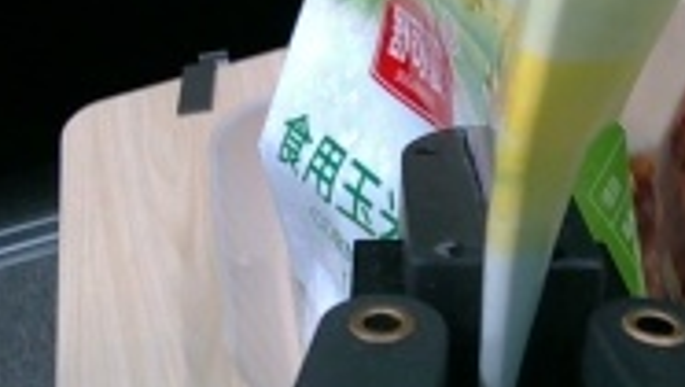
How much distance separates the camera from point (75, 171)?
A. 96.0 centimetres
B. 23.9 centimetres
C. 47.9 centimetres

C. 47.9 centimetres

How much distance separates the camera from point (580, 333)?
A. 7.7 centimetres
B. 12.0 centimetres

A. 7.7 centimetres

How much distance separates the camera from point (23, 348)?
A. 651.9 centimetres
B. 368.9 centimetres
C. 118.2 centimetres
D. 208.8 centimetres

C. 118.2 centimetres

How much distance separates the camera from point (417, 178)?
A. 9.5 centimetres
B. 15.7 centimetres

A. 9.5 centimetres

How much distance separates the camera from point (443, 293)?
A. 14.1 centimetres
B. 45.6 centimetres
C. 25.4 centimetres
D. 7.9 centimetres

D. 7.9 centimetres

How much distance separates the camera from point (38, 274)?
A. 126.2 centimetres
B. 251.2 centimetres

A. 126.2 centimetres

